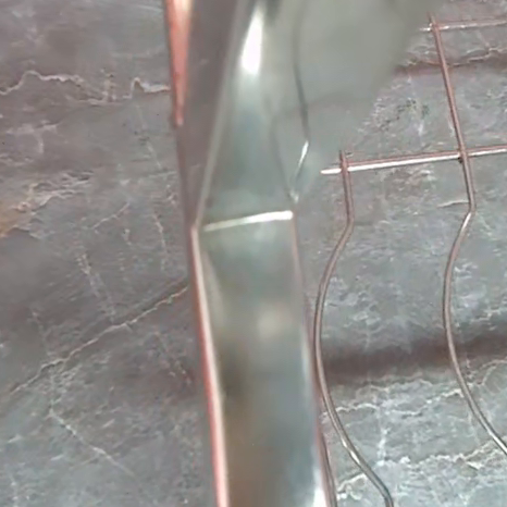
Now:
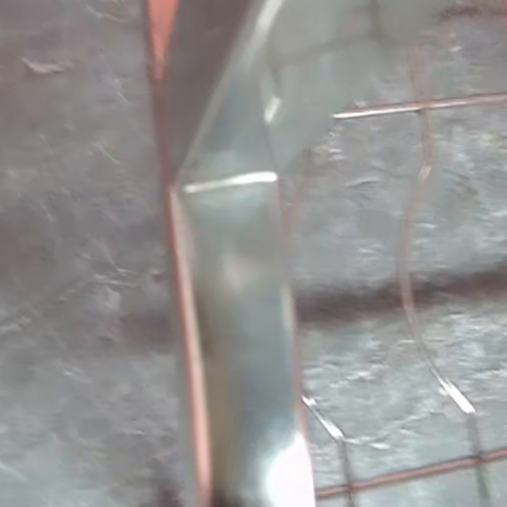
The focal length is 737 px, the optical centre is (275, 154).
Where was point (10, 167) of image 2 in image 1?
[123, 177]
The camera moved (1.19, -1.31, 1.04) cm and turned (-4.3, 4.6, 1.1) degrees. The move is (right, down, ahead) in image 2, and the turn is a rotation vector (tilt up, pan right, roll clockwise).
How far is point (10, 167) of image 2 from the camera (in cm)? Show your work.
In image 1: (123, 177)
Lens distortion: small
With the camera's turn undone = (123, 177) rotated by (4.3, -4.6, -1.1) degrees = (60, 125)
Shift in x = 60 - 10 = 50 px
Pixels from centre = 60 - 275 = -215 px
Depth = (focal length * move right - pixels from centre * move ahead) / shift = (737 * 1.19 - (-215) * 1.04) / 50 = (877.03 - (-223.6)) / 50 = 1100.63 / 50 = 22.0 cm
